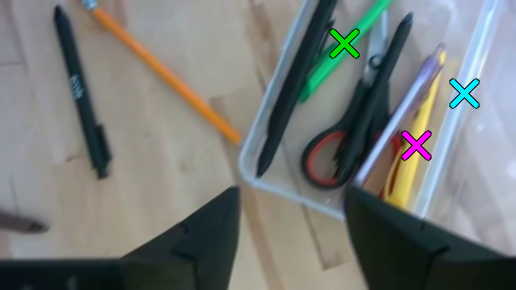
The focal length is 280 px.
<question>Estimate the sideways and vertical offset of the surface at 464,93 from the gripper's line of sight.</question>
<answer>Right: 0.150m, up: 0.023m</answer>
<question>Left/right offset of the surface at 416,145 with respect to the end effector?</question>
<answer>Right: 0.095m</answer>
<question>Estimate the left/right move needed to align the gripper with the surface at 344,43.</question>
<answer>Right: 0.046m</answer>
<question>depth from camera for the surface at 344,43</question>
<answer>0.221m</answer>
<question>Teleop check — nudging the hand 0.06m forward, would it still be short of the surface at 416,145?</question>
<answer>Yes</answer>
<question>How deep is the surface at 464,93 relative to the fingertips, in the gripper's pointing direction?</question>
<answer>0.139m</answer>
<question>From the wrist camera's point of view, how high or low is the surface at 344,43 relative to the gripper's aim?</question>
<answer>Up: 0.061m</answer>
